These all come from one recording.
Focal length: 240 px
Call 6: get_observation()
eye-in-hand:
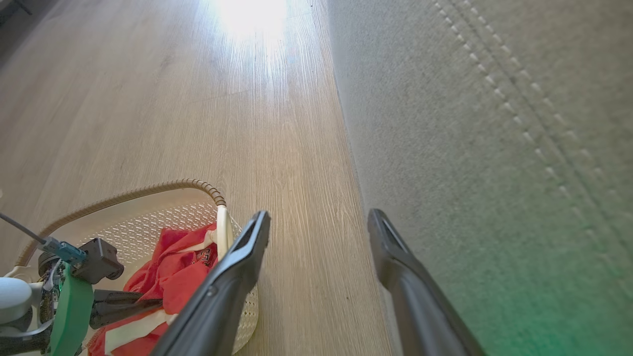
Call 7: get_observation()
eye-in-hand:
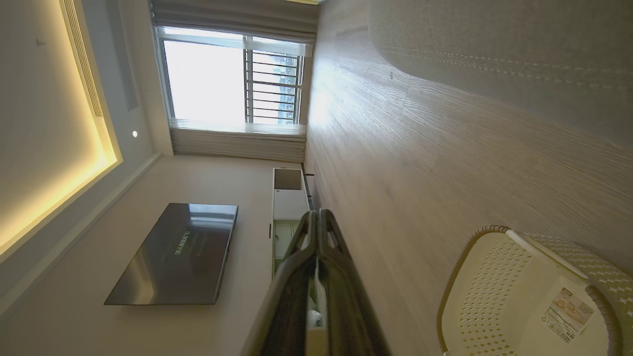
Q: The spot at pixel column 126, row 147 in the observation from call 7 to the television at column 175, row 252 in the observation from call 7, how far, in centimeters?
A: Approx. 183.8 centimetres
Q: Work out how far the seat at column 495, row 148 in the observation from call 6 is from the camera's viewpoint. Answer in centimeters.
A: Approx. 8.1 centimetres
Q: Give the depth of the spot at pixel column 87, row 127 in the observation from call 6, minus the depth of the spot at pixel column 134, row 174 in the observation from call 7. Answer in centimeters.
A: -235.9 centimetres
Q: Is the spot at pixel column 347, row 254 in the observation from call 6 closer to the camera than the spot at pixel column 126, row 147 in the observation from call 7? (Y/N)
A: Y
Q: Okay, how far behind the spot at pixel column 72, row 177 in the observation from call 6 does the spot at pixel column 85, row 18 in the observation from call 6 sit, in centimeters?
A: Approx. 47.7 centimetres
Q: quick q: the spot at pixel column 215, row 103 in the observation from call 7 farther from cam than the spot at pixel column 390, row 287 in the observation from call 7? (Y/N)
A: Y
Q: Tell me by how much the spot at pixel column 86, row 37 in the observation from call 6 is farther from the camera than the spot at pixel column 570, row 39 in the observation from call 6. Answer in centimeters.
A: Approx. 86.9 centimetres
